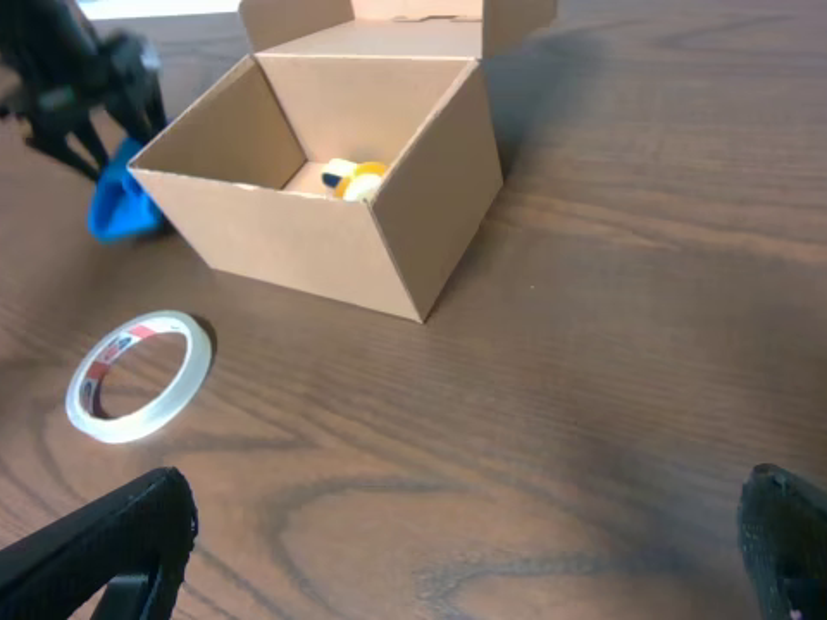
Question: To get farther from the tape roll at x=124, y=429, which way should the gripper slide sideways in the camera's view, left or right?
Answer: right

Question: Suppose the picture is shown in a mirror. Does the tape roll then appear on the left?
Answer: no

